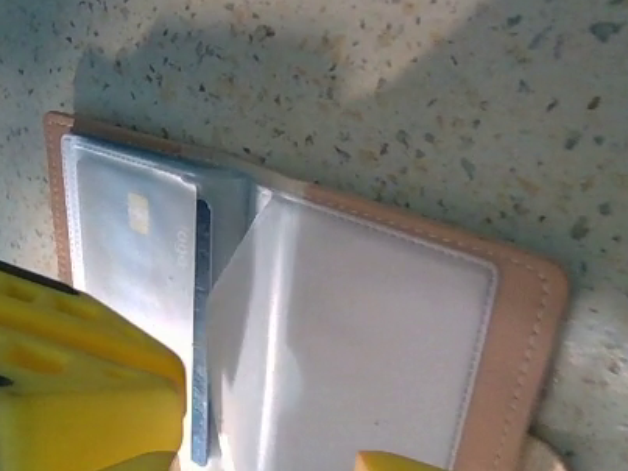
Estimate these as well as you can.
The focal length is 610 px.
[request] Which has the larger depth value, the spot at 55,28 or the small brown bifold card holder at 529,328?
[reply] The spot at 55,28, it's more distant.
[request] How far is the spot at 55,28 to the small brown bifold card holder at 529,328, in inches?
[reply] Roughly 6.3 inches.
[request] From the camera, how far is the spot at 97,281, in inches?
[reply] Estimated at 7.2 inches.
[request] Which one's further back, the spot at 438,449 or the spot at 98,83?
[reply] It would be the spot at 98,83.
